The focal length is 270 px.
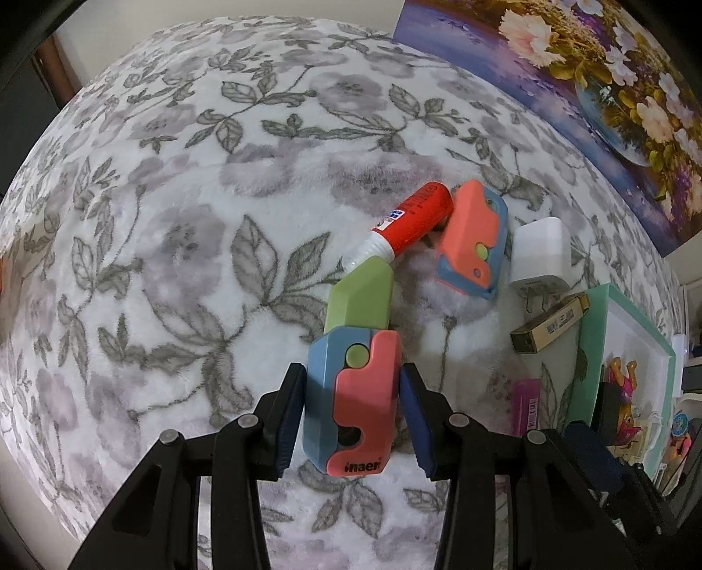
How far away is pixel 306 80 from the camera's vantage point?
17.9 cm

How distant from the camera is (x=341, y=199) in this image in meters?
0.15

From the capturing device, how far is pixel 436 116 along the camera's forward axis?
0.19 metres

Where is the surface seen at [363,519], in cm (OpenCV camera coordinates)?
(0.8, 12.6, 11.8)

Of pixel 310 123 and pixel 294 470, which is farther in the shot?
pixel 310 123

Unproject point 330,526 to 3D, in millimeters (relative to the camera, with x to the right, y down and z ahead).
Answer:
(-11, 129, 115)

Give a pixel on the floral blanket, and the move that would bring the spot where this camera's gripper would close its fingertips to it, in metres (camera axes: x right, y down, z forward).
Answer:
(184, 246), offset (-0.098, -0.068, 0.006)

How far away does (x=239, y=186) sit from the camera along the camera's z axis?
14.5cm

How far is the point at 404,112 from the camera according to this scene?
0.18 meters

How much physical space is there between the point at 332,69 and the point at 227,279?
0.22 m

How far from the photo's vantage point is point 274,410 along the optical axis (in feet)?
0.28

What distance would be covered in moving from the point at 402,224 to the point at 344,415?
0.317 feet

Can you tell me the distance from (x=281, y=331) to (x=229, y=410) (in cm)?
5.1

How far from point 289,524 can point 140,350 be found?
13.3cm

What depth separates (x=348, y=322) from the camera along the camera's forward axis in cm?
11.7

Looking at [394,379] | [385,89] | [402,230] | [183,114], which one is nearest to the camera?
[394,379]

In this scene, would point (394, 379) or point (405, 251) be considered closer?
point (394, 379)

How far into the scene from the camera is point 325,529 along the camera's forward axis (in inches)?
4.48
